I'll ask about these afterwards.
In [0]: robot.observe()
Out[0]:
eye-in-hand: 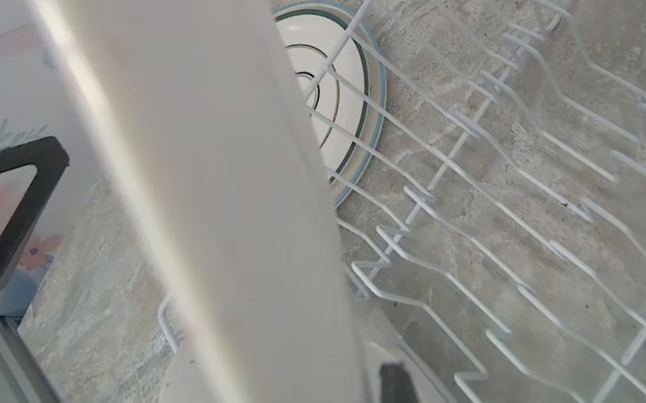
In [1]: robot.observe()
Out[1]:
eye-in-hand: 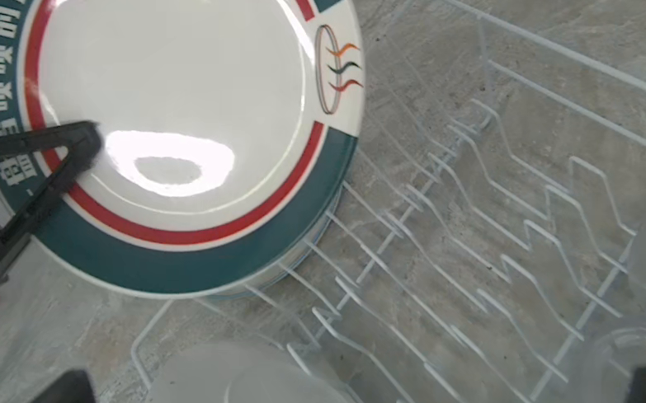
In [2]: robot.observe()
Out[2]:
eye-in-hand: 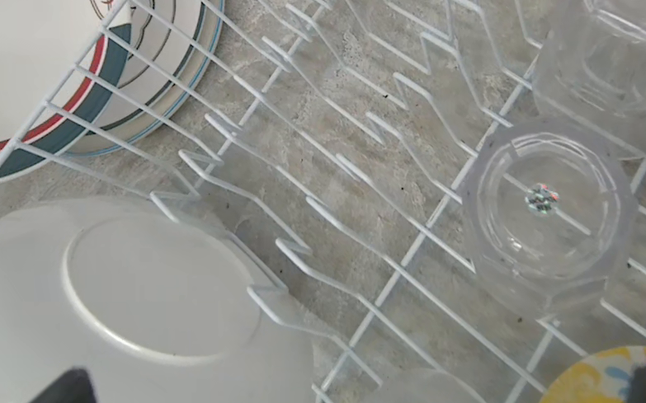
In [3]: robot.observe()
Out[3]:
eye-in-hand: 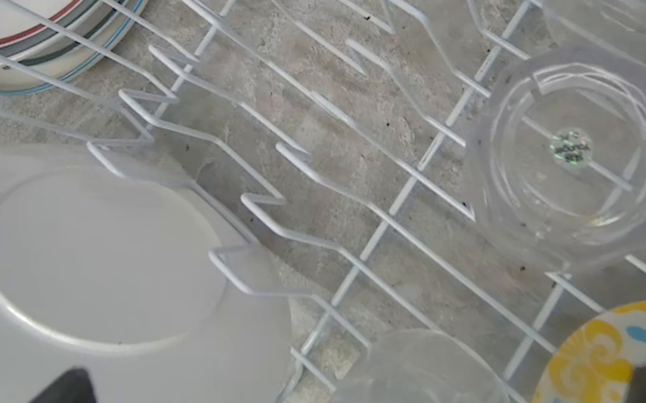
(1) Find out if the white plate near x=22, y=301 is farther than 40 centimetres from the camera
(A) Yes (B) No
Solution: (B)
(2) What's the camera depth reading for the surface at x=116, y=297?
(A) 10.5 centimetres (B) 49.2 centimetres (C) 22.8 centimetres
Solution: (C)
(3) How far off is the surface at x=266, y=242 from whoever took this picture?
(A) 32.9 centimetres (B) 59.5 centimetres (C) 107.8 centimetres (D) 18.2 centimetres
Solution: (A)
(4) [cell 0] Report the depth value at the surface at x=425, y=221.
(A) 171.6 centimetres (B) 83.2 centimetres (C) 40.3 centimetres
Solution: (C)
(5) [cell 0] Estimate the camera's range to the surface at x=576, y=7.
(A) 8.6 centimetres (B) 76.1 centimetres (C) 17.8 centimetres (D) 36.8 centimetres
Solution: (D)
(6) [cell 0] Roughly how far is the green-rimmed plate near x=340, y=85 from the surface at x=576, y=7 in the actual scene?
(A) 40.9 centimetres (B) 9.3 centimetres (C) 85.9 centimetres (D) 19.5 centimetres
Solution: (D)
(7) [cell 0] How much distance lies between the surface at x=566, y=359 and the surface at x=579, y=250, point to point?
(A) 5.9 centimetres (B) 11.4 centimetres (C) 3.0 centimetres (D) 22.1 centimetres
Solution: (A)
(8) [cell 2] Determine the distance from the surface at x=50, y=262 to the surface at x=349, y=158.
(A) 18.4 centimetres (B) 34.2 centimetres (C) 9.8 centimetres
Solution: (A)
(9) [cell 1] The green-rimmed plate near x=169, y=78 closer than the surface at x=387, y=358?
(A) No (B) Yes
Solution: (B)
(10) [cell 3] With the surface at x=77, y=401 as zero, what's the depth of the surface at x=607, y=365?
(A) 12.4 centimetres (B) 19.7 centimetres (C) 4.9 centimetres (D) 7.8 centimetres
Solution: (A)
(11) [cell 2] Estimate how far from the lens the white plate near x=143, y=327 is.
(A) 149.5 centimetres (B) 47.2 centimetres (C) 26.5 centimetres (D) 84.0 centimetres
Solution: (C)
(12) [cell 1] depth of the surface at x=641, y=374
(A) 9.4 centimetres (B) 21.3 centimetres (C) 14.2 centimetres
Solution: (A)
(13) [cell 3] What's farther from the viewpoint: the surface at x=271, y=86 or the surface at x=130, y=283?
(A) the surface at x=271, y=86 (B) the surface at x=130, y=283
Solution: (A)
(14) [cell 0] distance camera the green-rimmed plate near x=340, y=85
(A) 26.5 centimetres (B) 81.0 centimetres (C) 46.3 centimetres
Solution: (C)
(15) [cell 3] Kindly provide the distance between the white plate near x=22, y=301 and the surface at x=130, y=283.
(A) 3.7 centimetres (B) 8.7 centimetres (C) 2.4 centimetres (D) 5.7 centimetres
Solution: (A)
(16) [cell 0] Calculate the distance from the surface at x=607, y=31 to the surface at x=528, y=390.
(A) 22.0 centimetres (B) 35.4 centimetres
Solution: (A)
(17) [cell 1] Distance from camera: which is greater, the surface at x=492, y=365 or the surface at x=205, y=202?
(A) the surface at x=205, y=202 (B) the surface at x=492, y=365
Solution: (B)
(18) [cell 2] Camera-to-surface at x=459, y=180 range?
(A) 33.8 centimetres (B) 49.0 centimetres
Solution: (A)
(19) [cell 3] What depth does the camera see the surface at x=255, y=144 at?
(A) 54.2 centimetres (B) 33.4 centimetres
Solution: (B)
